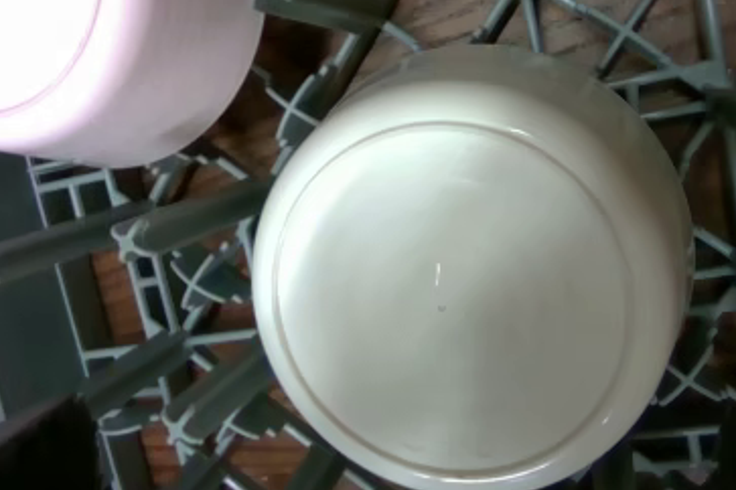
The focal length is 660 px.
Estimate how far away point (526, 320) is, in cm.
14.0
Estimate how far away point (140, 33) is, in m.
0.16
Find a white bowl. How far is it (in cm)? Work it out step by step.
Position in the image: (475, 262)
Edges: (305, 144), (647, 400)
Span in the image = sqrt((647 - 305)^2 + (400 - 144)^2) = 427 px
Actual span: about 9.2 cm
Distance = focal length * actual span / span in the image = 660 * 9.2 / 427 = 14.2 cm
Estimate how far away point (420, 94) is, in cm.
13.9
